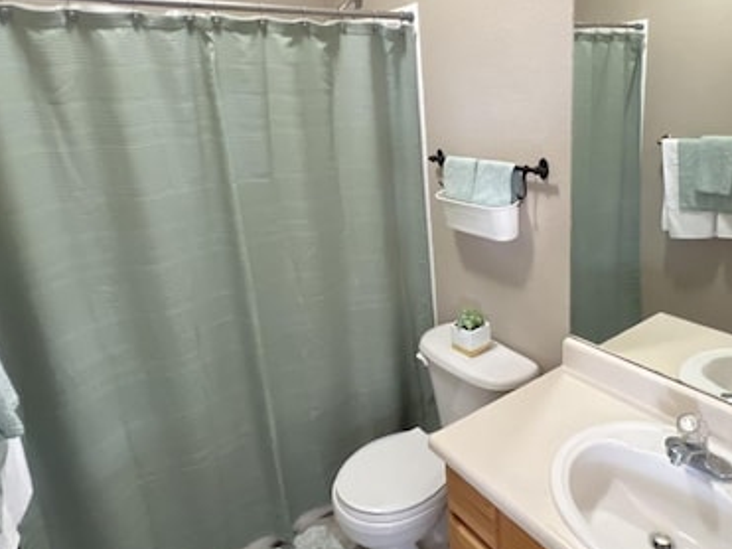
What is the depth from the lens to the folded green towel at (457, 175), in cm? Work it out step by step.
Edge pixels: (459, 156), (459, 200)
Actual size across the view ~ 14.1 cm
Apparent size = 200 - 156 = 44 px
Focal length ~ 510 px
Depth = focal length * actual size / apparent size = 510 * 14.1 / 44 = 163.4 cm
